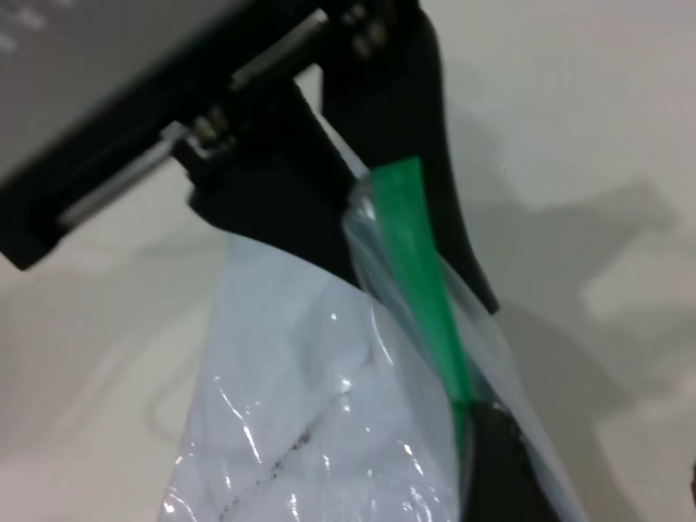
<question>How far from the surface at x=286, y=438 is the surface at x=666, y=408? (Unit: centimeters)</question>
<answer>~14.9cm</answer>
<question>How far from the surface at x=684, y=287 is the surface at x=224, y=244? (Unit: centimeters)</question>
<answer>~21.7cm</answer>
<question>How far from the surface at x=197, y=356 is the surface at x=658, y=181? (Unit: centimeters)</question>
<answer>~22.1cm</answer>
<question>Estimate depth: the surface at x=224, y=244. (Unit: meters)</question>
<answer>~0.351m</answer>
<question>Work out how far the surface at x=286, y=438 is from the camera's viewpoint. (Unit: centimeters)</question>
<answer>~28.7cm</answer>
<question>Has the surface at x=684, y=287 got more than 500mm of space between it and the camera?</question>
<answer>No</answer>
